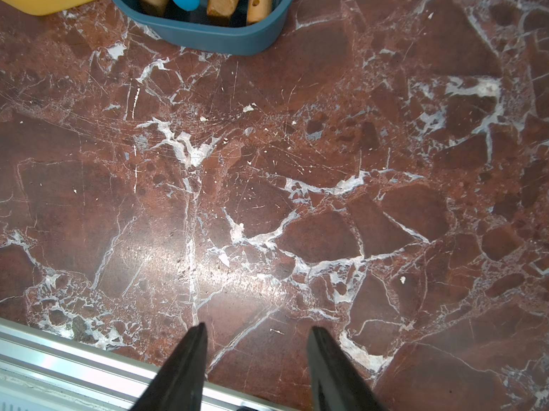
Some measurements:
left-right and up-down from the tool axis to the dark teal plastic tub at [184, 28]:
left: 2.3 inches, then up: 4.6 inches
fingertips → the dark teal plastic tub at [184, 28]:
8.3 inches
